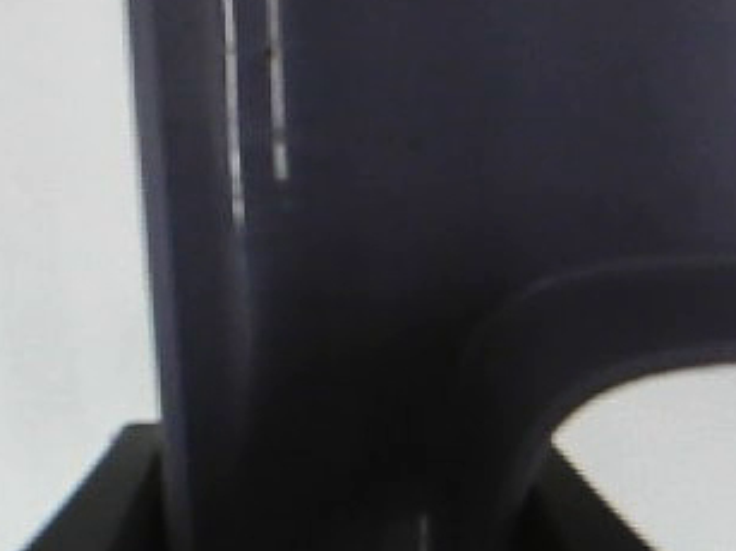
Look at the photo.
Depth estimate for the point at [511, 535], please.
10.7 centimeters

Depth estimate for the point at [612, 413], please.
24.2 centimeters

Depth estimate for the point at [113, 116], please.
22.9 centimeters

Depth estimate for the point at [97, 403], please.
23.6 centimeters

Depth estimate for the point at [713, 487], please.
24.5 centimeters

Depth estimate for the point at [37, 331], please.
23.4 centimeters

